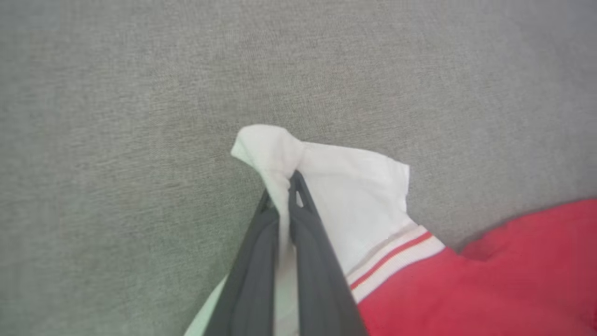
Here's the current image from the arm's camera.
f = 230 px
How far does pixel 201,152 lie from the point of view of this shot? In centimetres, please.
13.5
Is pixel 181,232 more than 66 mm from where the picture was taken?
yes
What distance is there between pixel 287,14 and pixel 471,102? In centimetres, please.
15.8
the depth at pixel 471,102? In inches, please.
7.0
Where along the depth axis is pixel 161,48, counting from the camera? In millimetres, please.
140
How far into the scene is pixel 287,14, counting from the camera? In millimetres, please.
160
